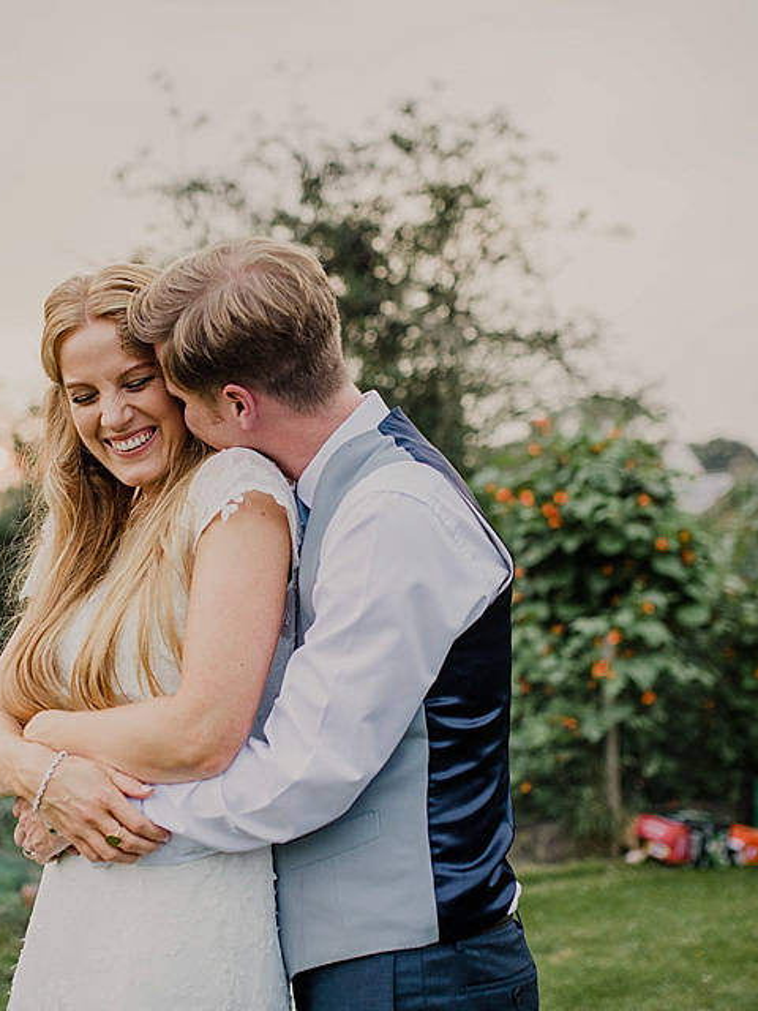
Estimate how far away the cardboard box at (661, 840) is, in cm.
646.9
